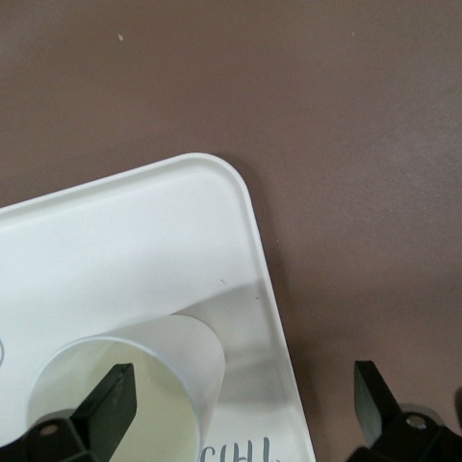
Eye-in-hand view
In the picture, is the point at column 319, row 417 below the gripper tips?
Yes.
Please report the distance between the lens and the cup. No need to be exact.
Approx. 165 mm.
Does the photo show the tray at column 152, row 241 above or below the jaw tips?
Above.
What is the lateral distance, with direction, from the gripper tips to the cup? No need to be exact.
Left by 31 mm.
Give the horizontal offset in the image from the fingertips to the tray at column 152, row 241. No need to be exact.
Left by 62 mm.
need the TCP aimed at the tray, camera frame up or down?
Up.
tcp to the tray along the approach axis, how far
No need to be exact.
Approx. 78 mm.
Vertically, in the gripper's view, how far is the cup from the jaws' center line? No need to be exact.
Up by 6 mm.
